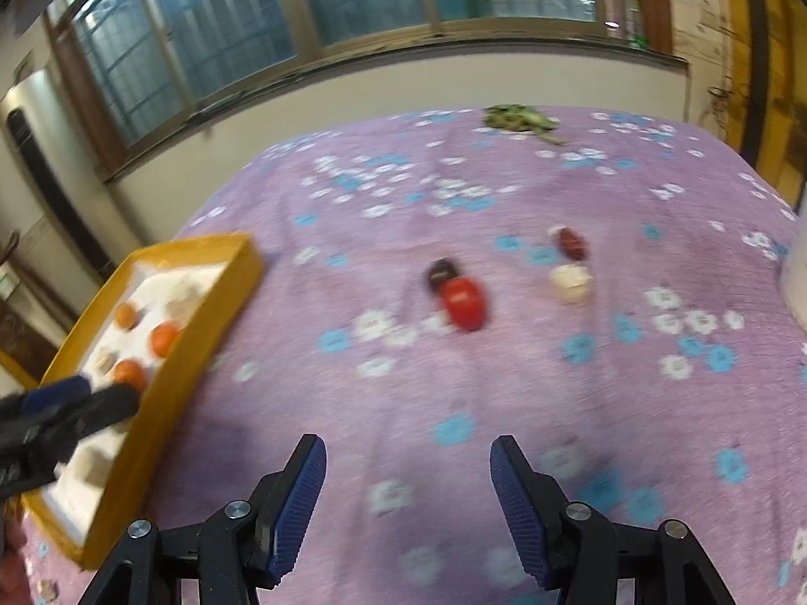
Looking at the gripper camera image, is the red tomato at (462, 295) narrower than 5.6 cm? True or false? true
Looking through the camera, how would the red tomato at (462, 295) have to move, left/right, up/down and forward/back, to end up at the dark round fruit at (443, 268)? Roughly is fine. left 1 cm, up 2 cm, forward 2 cm
